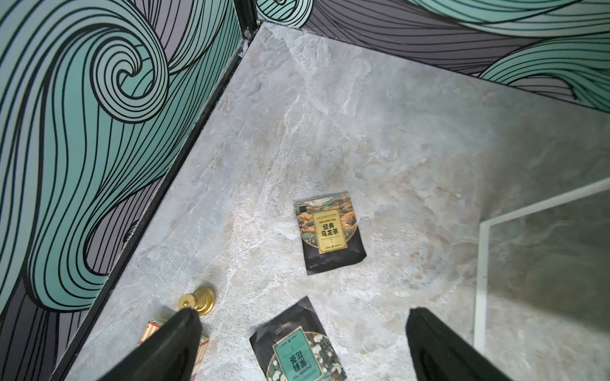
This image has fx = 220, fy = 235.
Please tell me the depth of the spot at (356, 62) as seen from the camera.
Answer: About 39.6 cm
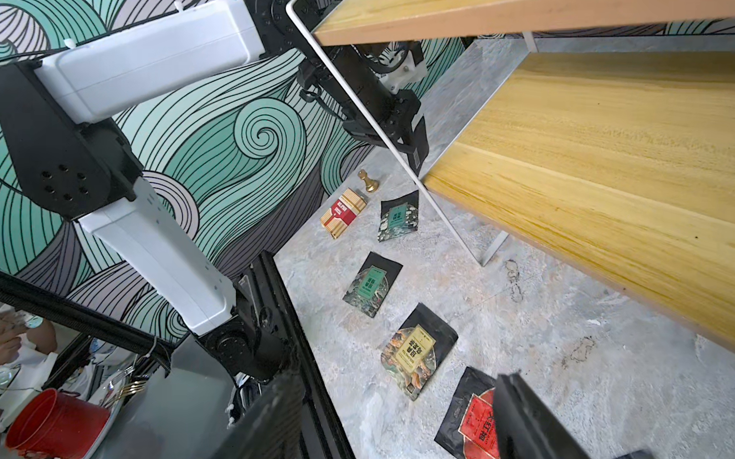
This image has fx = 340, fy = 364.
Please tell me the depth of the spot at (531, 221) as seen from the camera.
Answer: About 24.3 cm
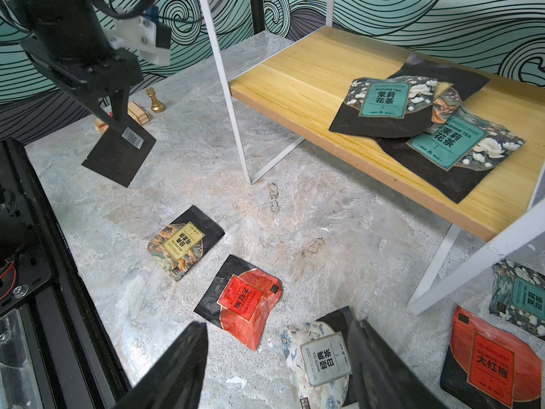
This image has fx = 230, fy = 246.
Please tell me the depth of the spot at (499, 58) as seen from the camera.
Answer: About 42.6 cm
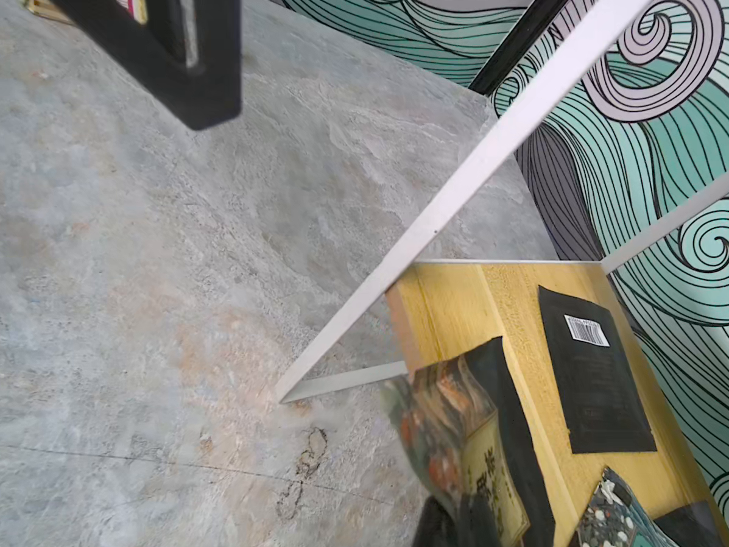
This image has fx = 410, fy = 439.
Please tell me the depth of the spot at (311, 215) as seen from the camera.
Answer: About 38.5 cm
